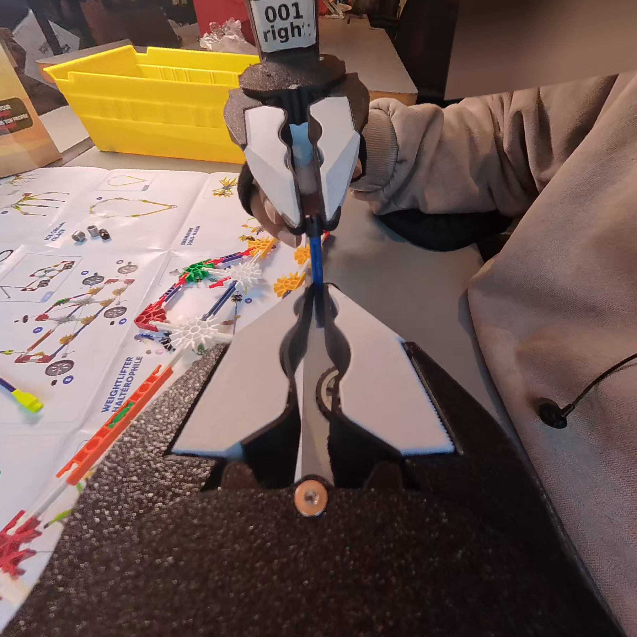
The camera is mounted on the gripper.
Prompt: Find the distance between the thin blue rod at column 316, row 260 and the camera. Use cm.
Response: 14.0cm

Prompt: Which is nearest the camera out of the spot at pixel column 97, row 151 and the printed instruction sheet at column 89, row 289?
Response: the printed instruction sheet at column 89, row 289

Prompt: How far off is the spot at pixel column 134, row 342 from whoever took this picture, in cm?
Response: 23.2cm

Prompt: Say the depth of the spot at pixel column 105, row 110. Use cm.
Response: 40.8cm

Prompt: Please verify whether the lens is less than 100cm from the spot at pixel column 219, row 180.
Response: yes

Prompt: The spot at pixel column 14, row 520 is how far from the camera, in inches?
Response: 5.4in

